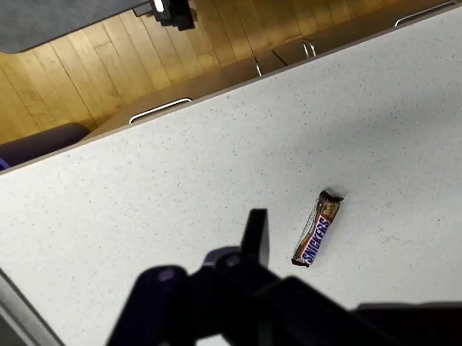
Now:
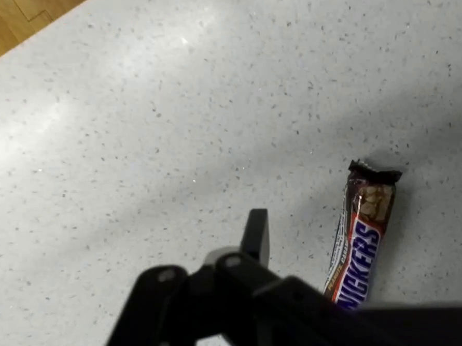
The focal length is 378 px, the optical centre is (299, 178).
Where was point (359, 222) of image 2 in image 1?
[321, 217]
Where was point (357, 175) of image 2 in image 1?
[324, 196]
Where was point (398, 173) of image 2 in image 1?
[342, 198]
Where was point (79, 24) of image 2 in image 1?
[206, 108]
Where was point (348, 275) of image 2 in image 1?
[312, 240]
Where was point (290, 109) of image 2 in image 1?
[298, 161]
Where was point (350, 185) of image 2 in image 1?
[320, 200]
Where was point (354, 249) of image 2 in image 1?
[317, 228]
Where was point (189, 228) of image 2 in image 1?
[237, 208]
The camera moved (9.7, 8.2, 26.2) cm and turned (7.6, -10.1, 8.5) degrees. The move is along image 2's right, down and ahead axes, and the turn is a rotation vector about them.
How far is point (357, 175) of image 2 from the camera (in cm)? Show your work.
Same point in image 1: (324, 196)
Lens distortion: small
Without the rotation = (324, 196) rotated by (-7.6, 10.1, -8.5) degrees = (400, 239)
Parallax in y = 239 - 175 = 64 px
Pixels from centre = 239 - 178 = 61 px
Depth = (focal length · move down - pixels from centre · move ahead) / parallax = (378 · 8.2 - 61 · 26.2) / 64 = (3099.6 - 1598.2) / 64 = 1501.4 / 64 = 23.5 cm
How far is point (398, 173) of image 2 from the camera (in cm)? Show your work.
Same point in image 1: (342, 198)
Lens distortion: small
Without the rotation = (342, 198) rotated by (-7.6, 10.1, -8.5) degrees = (419, 238)
Parallax in y = 238 - 173 = 65 px
Pixels from centre = 238 - 178 = 60 px
Depth = (focal length · move down - pixels from centre · move ahead) / parallax = (378 · 8.2 - 60 · 26.2) / 65 = (3099.6 - 1572) / 65 = 1527.6 / 65 = 23.5 cm
